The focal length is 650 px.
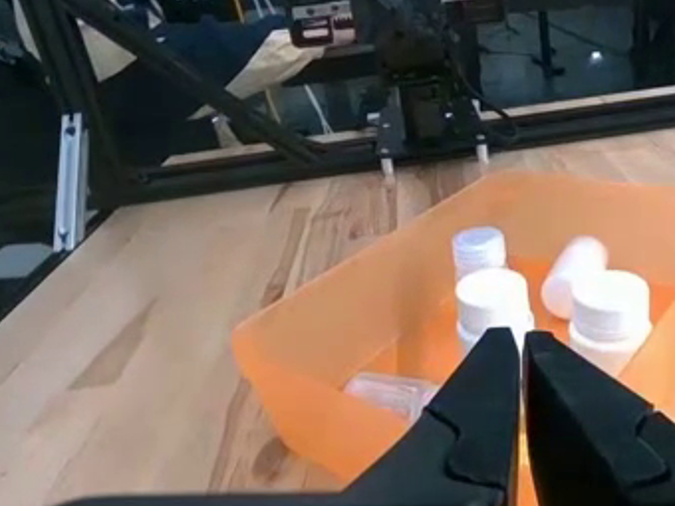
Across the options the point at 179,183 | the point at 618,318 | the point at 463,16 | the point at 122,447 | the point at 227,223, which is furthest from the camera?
the point at 179,183

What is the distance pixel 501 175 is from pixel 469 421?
406 millimetres

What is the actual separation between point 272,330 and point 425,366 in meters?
0.09

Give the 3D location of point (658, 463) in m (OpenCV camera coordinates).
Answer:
(0.031, 0.020, 0.058)

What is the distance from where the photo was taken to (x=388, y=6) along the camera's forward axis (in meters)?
0.49

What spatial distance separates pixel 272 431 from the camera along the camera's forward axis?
35.8 centimetres

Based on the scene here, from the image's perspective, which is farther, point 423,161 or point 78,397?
point 423,161

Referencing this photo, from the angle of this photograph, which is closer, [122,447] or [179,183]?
[122,447]

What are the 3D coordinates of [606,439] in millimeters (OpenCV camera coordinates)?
(28, 20, 64)

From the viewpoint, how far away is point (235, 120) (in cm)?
73.6

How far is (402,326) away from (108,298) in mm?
256

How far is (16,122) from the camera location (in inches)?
31.59

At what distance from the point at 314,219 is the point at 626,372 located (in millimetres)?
412

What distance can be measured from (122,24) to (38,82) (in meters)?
0.15

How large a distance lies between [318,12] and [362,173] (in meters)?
0.21

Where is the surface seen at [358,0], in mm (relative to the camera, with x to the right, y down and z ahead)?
(18, -197, 506)

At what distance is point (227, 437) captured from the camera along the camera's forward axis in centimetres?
36.4

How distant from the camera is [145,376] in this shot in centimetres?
43.5

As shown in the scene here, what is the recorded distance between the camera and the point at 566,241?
43.6 cm

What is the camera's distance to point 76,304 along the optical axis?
21.85 inches

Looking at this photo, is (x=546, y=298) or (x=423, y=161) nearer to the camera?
(x=546, y=298)

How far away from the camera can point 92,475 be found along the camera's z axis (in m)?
0.36

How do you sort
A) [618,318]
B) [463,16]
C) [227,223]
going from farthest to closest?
[227,223]
[463,16]
[618,318]
